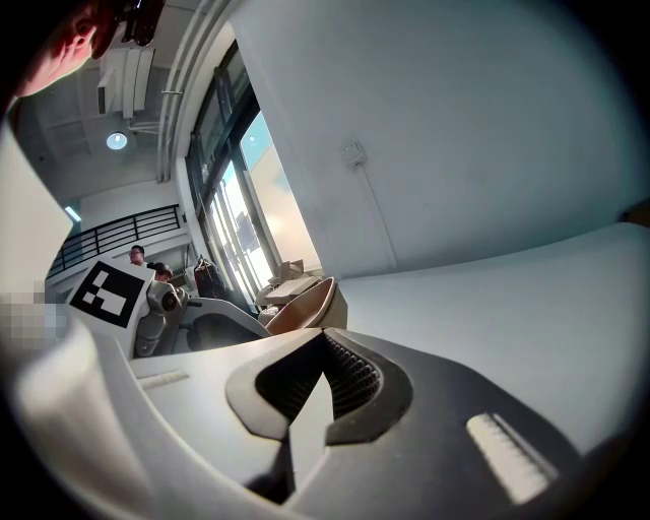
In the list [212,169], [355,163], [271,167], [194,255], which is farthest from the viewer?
[194,255]

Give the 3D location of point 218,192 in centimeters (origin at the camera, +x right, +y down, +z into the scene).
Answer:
(-175.2, -107.4, 211.0)

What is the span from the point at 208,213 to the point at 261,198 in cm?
202.8

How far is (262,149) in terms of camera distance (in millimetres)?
1335

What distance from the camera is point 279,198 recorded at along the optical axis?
1.389 meters

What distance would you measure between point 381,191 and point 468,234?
1.159ft

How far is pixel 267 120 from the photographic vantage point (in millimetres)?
704

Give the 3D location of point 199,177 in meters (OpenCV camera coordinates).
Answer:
(-2.653, -1.698, 2.470)

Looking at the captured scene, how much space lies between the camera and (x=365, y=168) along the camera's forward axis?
0.553 m

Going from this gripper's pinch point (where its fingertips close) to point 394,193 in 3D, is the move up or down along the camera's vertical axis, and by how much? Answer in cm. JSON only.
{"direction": "up", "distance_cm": 29.5}

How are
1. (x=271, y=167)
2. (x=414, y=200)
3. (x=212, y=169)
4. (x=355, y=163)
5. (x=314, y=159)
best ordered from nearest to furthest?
(x=414, y=200)
(x=355, y=163)
(x=314, y=159)
(x=271, y=167)
(x=212, y=169)

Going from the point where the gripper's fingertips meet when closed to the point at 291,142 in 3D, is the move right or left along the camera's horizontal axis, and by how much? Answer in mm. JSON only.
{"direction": "left", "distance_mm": 171}

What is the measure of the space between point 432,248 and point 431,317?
1.100 ft

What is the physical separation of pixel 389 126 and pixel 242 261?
242.4 cm

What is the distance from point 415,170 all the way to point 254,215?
1.633m

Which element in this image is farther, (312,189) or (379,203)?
(312,189)

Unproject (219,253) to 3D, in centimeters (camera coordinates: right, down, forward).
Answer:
(-218.6, -9.5, 280.7)

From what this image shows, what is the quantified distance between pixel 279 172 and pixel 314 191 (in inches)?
32.76

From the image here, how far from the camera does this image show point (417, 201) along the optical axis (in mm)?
485

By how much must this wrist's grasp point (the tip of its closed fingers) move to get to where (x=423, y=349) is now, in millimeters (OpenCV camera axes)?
(165, 96, 97)

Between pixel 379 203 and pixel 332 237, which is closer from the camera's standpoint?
pixel 379 203

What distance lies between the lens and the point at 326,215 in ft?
2.367

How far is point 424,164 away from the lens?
1.403 feet

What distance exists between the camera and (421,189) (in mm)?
463

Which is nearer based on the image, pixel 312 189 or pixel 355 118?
pixel 355 118

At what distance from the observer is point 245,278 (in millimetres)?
2352

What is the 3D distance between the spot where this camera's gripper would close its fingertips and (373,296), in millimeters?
407
